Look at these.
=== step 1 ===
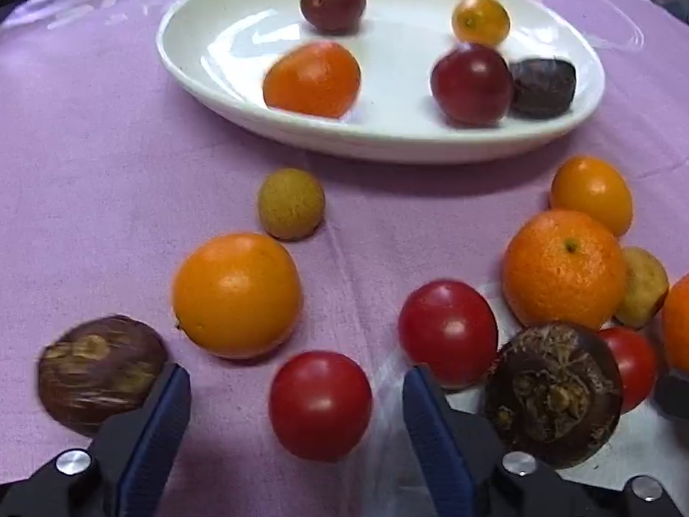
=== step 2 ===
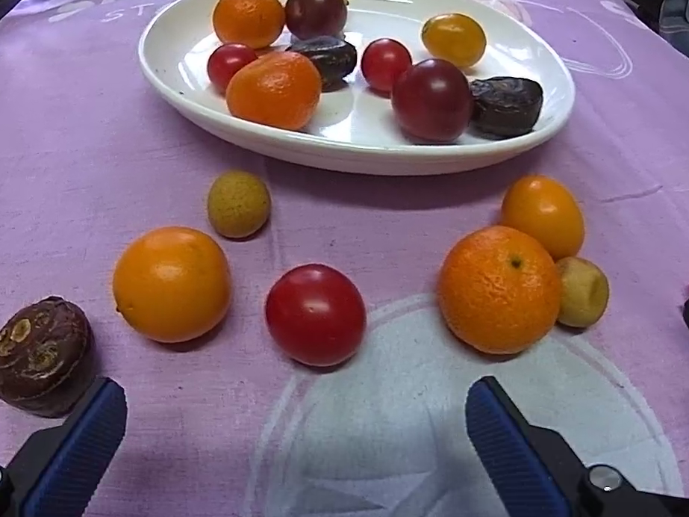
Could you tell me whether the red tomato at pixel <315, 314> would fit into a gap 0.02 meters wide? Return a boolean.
False
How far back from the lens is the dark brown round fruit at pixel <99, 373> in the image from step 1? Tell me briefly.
Roughly 0.119 meters.
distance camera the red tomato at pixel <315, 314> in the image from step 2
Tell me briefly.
0.135 meters, roughly.
